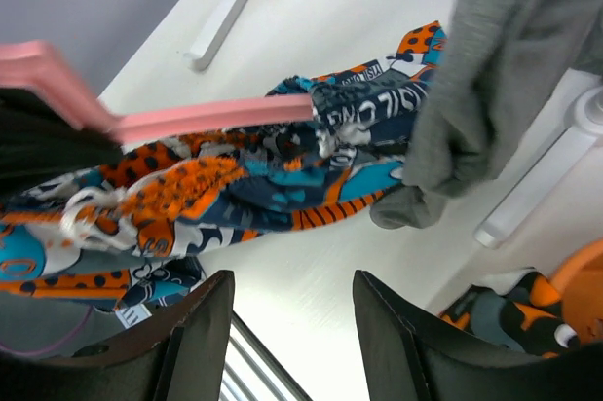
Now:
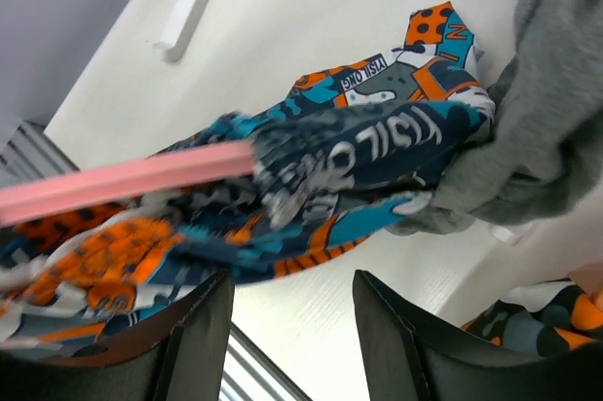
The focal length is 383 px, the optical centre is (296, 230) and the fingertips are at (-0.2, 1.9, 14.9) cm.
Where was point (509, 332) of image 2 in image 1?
[477, 308]
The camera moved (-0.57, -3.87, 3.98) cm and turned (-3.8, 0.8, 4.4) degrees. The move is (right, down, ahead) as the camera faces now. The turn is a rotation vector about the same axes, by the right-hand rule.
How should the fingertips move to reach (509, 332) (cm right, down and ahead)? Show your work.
In image 1: (477, 308)
Lens distortion: small
Without the rotation = (477, 308) rotated by (3.8, -0.8, -4.4) degrees = (473, 268)
Disparity in y = 268 - 332 = -64 px
Pixels from centre = 268 - 230 = 38 px
Depth = (focal length × move down - pixels from centre × move ahead) / disparity = (383 × (-3.87) - 38 × 3.98) / (-64) = (-1482.21 - 151.24) / (-64) = -1633.45 / (-64) = 25.5 cm
Right of the camera ≈ 14.4 cm
Down from the camera ≈ 6.9 cm
From the fingertips = (right, down, depth) - fingertips = (14.4, 6.9, 25.5) - (-0.2, 1.9, 14.9) = (14.6, 5.0, 10.6) cm
Between the fingers? no
